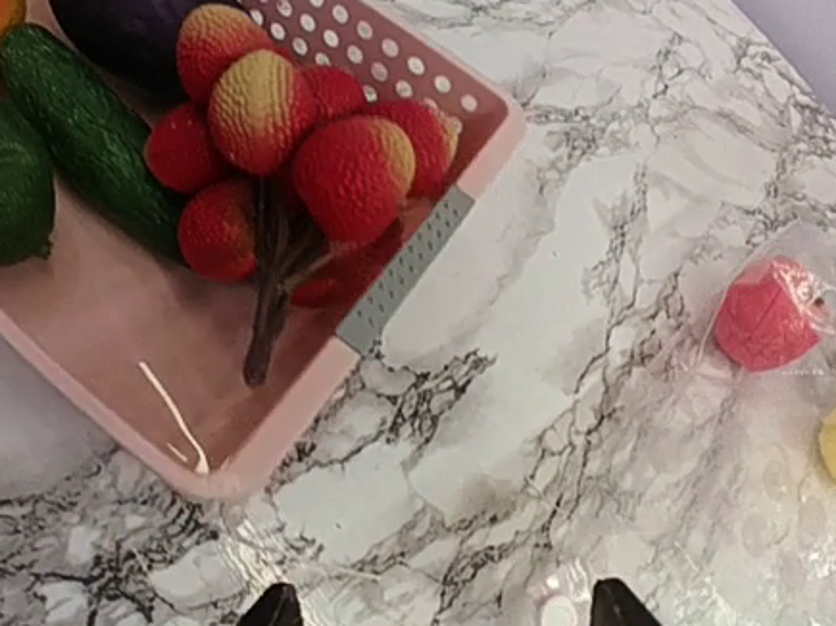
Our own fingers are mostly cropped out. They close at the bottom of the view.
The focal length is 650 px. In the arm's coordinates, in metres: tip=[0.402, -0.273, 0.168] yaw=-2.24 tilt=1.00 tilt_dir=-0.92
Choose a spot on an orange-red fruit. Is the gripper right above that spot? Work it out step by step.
Orange-red fruit: pixel (354, 168)
Going straight down, the gripper lands at: (295, 611)
Offset right in the picture: about -0.009 m (as if seen from straight overhead; perspective puts the point's pixel right of the landing spot)
Offset up in the picture: about 0.121 m
Picture right, in the arm's axes = (cos(yaw), sin(yaw)) = (cos(-2.24), sin(-2.24)) = (-0.620, -0.784)
Picture up, in the arm's axes = (-sin(yaw), cos(yaw)) = (0.784, -0.620)
Move = offset right * picture right + offset up * picture up = -0.009 * (-0.620, -0.784) + 0.121 * (0.784, -0.620) = (0.100, -0.068) m
Goal = tip + move = (0.402, -0.273) + (0.100, -0.068) = (0.502, -0.341) m
Distance to move = sqrt(0.100^2 + (-0.068)^2) = 0.121 m
Lined up (within 0.02 m)? 0.121 >= 0.02, so no
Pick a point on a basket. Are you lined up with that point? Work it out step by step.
Basket: pixel (97, 310)
Going straight down, the gripper lands at: (295, 611)
Offset right in the picture: about -0.095 m
Offset up in the picture: about 0.111 m
Picture right, in the arm's axes = (cos(yaw), sin(yaw)) = (cos(-2.24), sin(-2.24)) = (-0.620, -0.784)
Picture up, in the arm's axes = (-sin(yaw), cos(yaw)) = (0.784, -0.620)
Move = offset right * picture right + offset up * picture up = -0.095 * (-0.620, -0.784) + 0.111 * (0.784, -0.620) = (0.146, 0.006) m
Goal = tip + move = (0.402, -0.273) + (0.146, 0.006) = (0.548, -0.267) m
Distance to move = sqrt(0.146^2 + 0.006^2) = 0.146 m
Lined up (within 0.02 m)? 0.146 >= 0.02, so no
